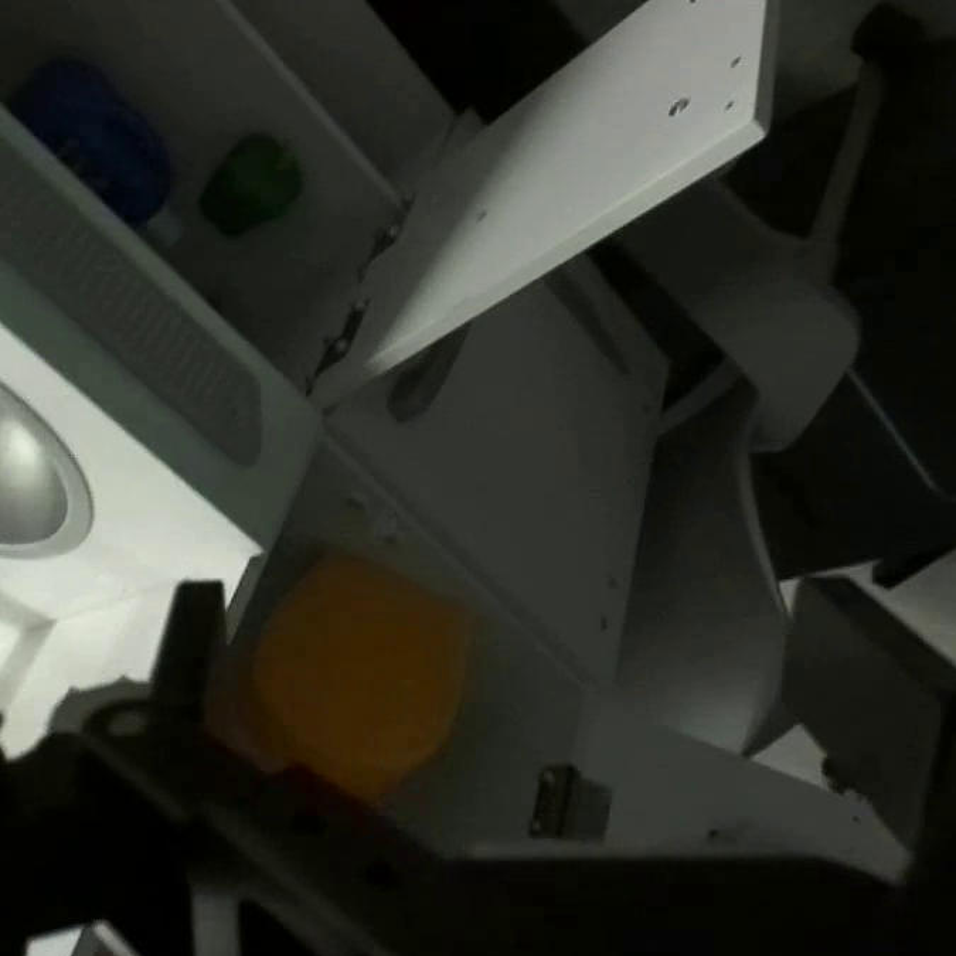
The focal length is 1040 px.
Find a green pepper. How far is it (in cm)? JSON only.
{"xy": [254, 186], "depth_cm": 60.1}
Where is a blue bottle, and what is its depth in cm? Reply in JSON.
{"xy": [95, 136], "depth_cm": 60.1}
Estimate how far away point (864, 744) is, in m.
0.139
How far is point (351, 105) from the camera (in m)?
0.689
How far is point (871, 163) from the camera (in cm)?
88.7
